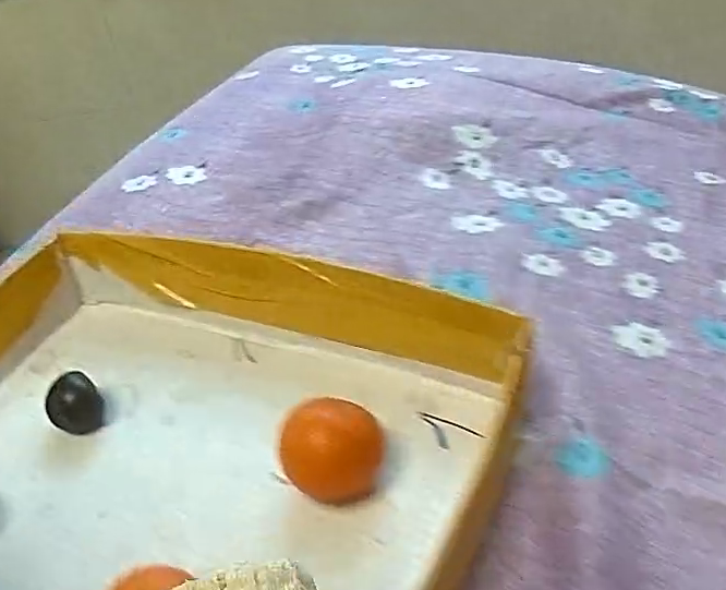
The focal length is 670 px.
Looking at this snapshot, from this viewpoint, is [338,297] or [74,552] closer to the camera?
[74,552]

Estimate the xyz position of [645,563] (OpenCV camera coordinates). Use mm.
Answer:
(95, 78, 190)

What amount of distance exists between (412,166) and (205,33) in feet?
3.559

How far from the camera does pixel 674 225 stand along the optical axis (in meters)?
0.350

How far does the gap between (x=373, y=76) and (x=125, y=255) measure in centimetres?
28.4

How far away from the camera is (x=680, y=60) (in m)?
1.045

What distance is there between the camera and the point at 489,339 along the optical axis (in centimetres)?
23.7

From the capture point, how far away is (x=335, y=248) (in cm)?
34.1

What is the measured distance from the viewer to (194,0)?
127.5 cm

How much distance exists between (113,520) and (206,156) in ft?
0.941

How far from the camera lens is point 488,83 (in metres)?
0.496

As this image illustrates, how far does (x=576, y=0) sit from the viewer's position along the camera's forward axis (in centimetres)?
105.9

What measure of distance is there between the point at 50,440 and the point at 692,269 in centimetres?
31.6

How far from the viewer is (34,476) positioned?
0.776ft

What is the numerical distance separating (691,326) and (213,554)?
0.229m

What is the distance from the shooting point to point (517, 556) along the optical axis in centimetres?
19.7

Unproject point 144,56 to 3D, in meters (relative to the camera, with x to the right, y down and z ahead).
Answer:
(-0.452, -0.557, 1.389)

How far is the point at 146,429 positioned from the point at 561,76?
436mm

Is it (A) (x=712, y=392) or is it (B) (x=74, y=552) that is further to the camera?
(A) (x=712, y=392)

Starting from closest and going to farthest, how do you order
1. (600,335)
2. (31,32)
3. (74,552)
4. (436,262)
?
(74,552), (600,335), (436,262), (31,32)

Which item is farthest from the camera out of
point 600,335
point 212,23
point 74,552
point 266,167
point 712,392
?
point 212,23

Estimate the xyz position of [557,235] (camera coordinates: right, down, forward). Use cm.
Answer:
(10.2, -3.5, 34.4)

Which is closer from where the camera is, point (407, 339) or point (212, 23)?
point (407, 339)
